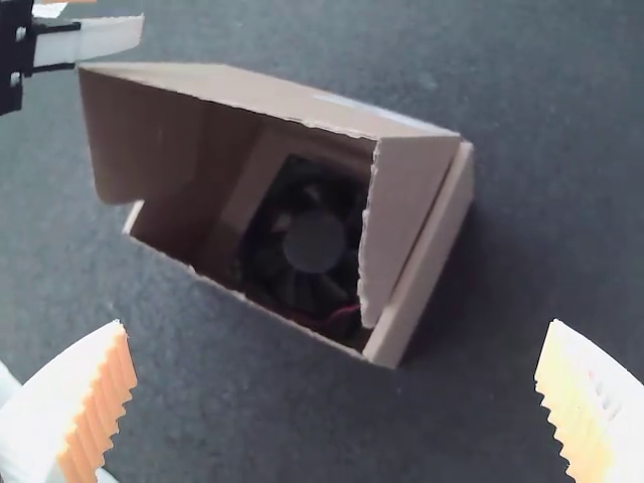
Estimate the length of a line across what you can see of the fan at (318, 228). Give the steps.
True span ≈ 9.5 cm
Opposite edges: (283, 308), (343, 175)
Span in pixels = √((343 - 283)² + (308 - 175)²) = 146 px
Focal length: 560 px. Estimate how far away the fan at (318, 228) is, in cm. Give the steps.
Distance from the camera = focal length × true span / span in pixels = 560 × 9.5 / 146 = 36.4 cm
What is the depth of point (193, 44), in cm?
46.9
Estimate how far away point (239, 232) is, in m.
0.401
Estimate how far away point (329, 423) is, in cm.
35.2
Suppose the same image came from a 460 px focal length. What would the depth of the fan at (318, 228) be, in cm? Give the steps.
Distance from the camera = focal length × true span / span in pixels = 460 × 9.5 / 146 = 29.9 cm
